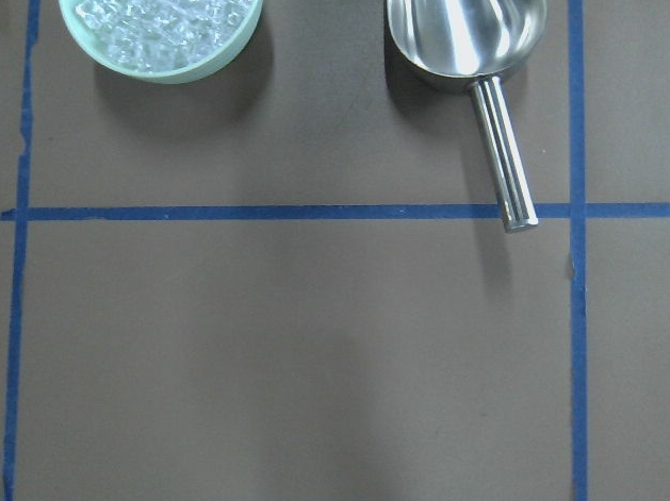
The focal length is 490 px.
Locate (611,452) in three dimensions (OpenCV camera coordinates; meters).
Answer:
(0.182, 0.133, 0.323)

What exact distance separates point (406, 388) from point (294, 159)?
175 mm

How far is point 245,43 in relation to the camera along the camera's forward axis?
13.24 inches

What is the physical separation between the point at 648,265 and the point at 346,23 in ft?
0.849

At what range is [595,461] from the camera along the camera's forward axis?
1.063 ft

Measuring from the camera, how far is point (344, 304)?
337 mm

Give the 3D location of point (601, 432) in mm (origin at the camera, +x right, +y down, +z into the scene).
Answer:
(175, 120, 324)

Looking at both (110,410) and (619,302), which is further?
(110,410)

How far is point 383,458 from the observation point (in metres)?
0.334

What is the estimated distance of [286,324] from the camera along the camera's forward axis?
0.340 metres

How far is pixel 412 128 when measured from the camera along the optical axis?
335 mm

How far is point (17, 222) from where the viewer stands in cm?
35.4

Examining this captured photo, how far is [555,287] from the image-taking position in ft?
1.073

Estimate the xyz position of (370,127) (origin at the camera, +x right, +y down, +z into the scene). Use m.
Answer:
(0.024, -0.085, 0.337)

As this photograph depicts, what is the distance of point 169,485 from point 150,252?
0.537ft

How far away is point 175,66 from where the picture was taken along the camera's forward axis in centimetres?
33.6

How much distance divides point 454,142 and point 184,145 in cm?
18.7

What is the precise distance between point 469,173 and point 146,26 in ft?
0.796

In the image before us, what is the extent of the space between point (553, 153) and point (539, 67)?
0.059m
